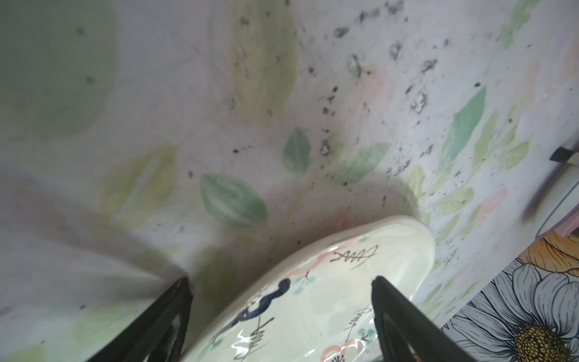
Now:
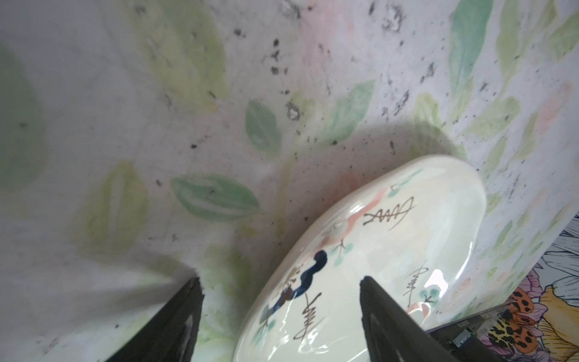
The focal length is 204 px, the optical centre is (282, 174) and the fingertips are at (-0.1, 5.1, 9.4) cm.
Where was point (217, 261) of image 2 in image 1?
[209, 263]
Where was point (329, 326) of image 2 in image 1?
[270, 351]
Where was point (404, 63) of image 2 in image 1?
[415, 138]
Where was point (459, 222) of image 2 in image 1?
[410, 277]
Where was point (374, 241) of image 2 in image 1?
[335, 277]
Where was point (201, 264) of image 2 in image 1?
[194, 263]
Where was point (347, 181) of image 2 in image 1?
[342, 219]
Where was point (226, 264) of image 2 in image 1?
[216, 267]
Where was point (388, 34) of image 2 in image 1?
[412, 113]
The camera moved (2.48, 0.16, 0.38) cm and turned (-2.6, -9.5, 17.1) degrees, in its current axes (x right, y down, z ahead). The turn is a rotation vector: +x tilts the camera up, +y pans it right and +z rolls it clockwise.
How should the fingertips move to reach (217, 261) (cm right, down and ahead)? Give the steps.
In image 1: (209, 263)
Lens distortion: small
Corrected for the turn = (209, 263) rotated by (2.6, 9.5, -17.1) degrees = (272, 261)
Shift in x = 272 - 217 = 55 px
Pixels from centre = 272 - 282 = -10 px
Depth = (focal length × move right - pixels from centre × move ahead) / shift = (204 × 2.48 - (-10) × 0.38) / 55 = (505.92 - (-3.8)) / 55 = 509.72 / 55 = 9.3 cm
Right of the camera ≈ -3.0 cm
Down from the camera ≈ 3.7 cm
Offset = (right, down, depth) - fingertips = (-3.0, 3.7, 9.3) - (-0.1, 5.1, 9.4) = (-2.9, -1.4, -0.1) cm
If I closed now, would that point be between the fingertips? maybe
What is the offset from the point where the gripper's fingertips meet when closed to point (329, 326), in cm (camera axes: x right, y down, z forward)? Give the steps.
In image 1: (270, 351)
Lens distortion: small, but non-square pixels can throw off triangulation
Depth by eye ≈ 14.7 cm
Right of the camera ≈ 3.4 cm
Down from the camera ≈ 10.3 cm
Offset = (right, down, depth) - fingertips = (3.4, 10.3, 14.7) - (-0.1, 5.1, 9.4) = (3.5, 5.2, 5.3) cm
If I closed now, would that point be between the fingertips? no
